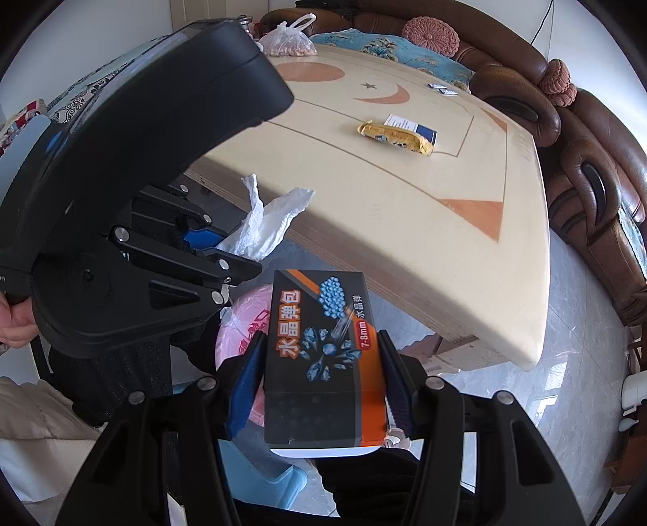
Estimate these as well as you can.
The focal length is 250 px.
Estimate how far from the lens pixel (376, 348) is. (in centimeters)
It's 10.5 cm away.
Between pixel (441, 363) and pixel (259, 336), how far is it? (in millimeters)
It comes to 394 mm.
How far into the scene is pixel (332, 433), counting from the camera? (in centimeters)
Maybe 8.0 cm.
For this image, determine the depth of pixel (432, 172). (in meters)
Approximately 0.317 m.
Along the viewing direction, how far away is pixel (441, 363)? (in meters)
Depth: 0.386 m.
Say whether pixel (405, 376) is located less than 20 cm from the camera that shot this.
yes
